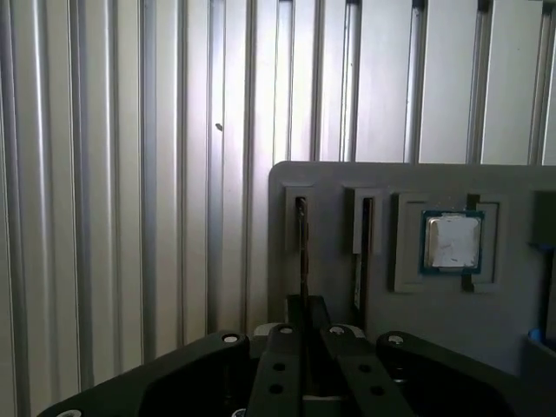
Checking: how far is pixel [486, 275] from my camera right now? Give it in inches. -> 7.8 inches.
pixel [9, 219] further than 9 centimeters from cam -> Yes.
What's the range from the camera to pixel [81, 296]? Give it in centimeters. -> 21.0 centimeters.
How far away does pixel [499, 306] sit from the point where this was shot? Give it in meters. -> 0.209 meters.
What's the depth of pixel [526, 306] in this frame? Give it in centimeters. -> 20.9 centimeters.
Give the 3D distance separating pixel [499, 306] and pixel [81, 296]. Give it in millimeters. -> 257 millimeters.
